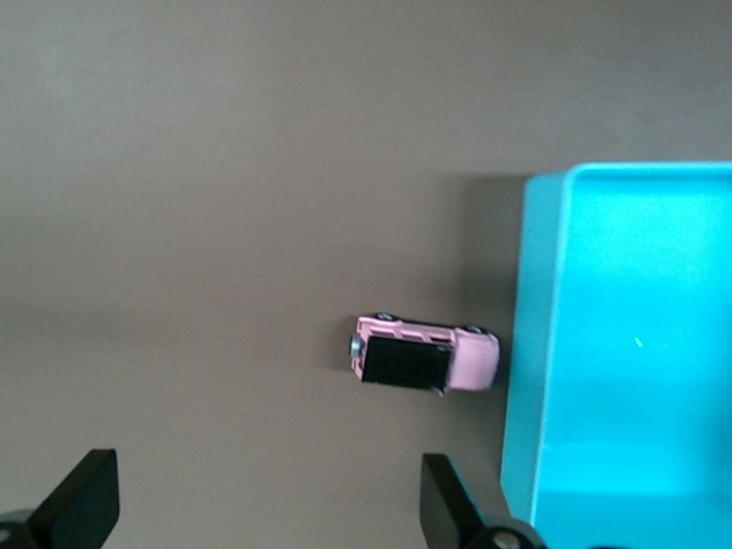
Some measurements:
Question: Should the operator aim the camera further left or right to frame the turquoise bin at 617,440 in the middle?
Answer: right

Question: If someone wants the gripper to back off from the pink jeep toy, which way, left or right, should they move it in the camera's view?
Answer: left

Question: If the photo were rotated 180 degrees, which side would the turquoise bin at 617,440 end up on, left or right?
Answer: left

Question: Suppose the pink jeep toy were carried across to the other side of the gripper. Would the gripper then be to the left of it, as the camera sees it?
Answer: no

